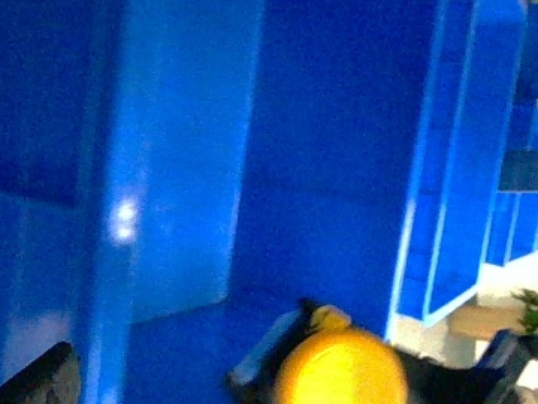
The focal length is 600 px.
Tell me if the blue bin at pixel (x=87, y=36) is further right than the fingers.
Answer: no
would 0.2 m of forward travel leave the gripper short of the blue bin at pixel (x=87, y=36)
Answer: no
